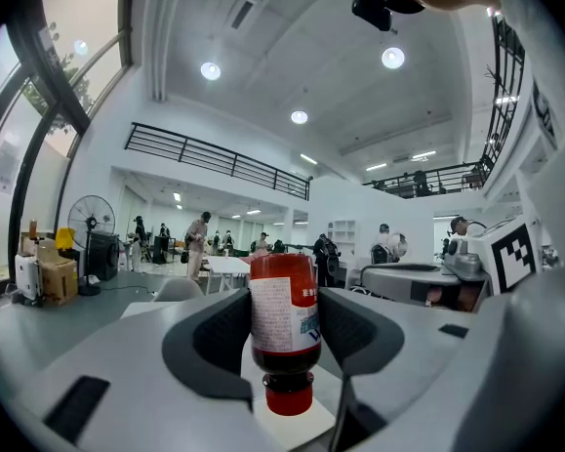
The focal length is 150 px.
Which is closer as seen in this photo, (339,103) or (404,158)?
(339,103)

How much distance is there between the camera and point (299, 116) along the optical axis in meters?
4.011

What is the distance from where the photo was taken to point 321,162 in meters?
6.360

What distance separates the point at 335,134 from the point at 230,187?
17.302ft

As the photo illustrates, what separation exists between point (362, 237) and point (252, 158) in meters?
4.152

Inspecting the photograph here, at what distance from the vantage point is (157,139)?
113.78 inches

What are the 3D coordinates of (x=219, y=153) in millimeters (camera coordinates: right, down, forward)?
(-1857, -2091, 3823)

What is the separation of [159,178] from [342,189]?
5.336 m

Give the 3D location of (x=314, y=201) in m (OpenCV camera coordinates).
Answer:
(1.229, -0.928, 5.498)

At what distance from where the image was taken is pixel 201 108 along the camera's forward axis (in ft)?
11.608

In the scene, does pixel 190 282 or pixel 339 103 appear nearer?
pixel 190 282

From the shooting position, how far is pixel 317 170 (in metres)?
7.797

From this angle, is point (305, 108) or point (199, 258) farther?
point (305, 108)

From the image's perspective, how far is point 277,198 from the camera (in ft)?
16.313

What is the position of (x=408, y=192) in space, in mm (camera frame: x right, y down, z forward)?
(4367, -1099, 4119)

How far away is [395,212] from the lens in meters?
3.225

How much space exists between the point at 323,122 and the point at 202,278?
7.063 metres

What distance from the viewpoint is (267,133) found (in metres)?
4.812

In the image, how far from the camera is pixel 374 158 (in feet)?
21.930

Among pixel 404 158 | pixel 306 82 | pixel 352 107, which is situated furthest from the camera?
pixel 404 158

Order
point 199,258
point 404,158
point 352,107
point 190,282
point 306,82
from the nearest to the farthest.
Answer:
point 190,282, point 199,258, point 306,82, point 352,107, point 404,158

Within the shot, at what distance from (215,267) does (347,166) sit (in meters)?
8.245

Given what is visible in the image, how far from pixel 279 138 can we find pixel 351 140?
3.578m
